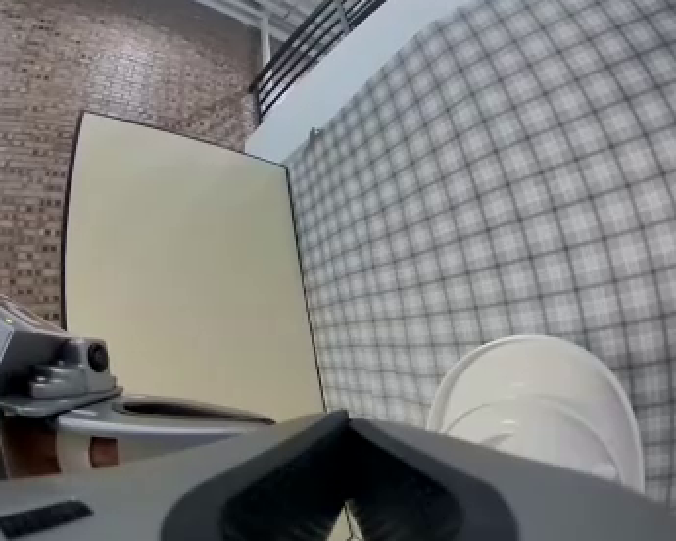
Relative to the camera, the lid near (x=537, y=400) sits at a depth of 0.345 m.
The actual distance between the lid near (x=537, y=400) and the surface at (x=500, y=273) is close to 0.312 m.
The camera is separated from the surface at (x=445, y=59) by 0.649 m.
The depth of the surface at (x=114, y=314) is 0.735 m.
Of the surface at (x=500, y=273) and the surface at (x=220, y=220), the camera is farther from the surface at (x=220, y=220).
In the comparison between the surface at (x=243, y=10) and the surface at (x=85, y=210), the closer to the camera is the surface at (x=85, y=210).
Taking depth into account, the surface at (x=87, y=269) and the surface at (x=85, y=210) are 0.180 m apart.
